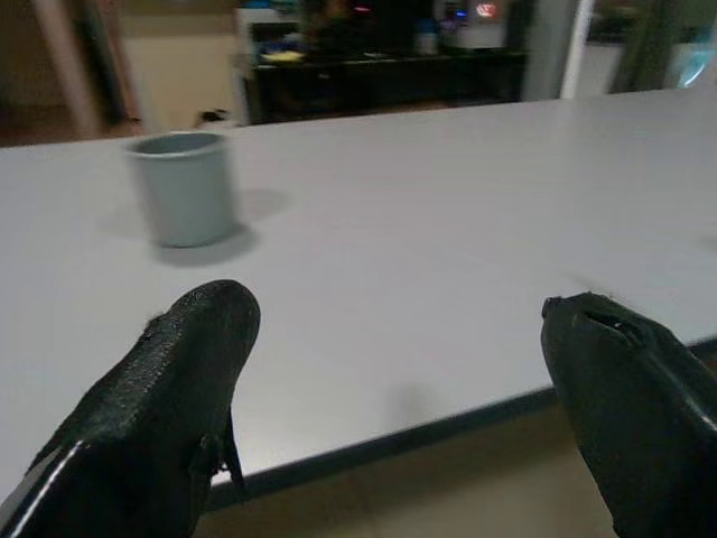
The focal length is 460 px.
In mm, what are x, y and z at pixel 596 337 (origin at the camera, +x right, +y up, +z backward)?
(42, -12, -79)

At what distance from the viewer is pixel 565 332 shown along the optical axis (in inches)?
3.54

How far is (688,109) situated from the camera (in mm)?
861

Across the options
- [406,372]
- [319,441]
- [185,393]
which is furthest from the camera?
[406,372]

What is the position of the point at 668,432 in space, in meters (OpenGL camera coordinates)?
(0.043, -0.023, -0.062)

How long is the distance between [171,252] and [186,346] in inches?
11.97

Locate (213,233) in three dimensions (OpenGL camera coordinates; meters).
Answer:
(-0.115, 0.028, -0.362)

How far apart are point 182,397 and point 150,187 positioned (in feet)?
0.99

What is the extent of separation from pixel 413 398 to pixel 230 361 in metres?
0.15

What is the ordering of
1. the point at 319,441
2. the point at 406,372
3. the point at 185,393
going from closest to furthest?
the point at 185,393, the point at 319,441, the point at 406,372

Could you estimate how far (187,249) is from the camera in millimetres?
356

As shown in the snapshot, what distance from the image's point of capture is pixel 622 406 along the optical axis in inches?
2.83

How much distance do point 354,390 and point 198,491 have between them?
156 millimetres

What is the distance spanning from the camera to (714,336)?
0.25 metres

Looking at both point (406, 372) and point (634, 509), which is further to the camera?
point (406, 372)

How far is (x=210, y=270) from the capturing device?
0.33 meters

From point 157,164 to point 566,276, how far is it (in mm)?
295

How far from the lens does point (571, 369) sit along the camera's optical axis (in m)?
0.09

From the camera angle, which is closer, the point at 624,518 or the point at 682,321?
the point at 624,518

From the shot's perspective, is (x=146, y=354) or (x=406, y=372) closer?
(x=146, y=354)

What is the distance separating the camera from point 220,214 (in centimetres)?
36.0

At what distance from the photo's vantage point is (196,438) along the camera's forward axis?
2.71 inches
